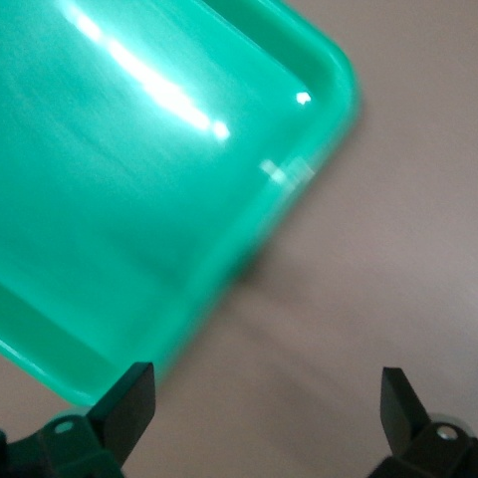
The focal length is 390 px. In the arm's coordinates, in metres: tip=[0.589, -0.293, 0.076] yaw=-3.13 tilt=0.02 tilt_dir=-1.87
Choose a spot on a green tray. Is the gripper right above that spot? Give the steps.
Green tray: pixel (148, 134)
Going straight down, the gripper lands at: (276, 333)
Offset right in the image: about -0.073 m
Offset up in the image: about 0.124 m
Image right, in the arm's axes = (cos(yaw), sin(yaw)) = (cos(-3.13), sin(-3.13)) = (-1.000, -0.012)
Image up, in the arm's axes = (-sin(yaw), cos(yaw)) = (0.012, -1.000)
Move = offset right * image right + offset up * image up = -0.073 * (-1.000, -0.012) + 0.124 * (0.012, -1.000) = (0.074, -0.123) m
New position = tip + move = (0.589, -0.293) + (0.074, -0.123) = (0.663, -0.416) m
Distance to move = sqrt(0.074^2 + (-0.123)^2) = 0.144 m
Lined up (within 0.02 m)? 0.144 >= 0.02, so no
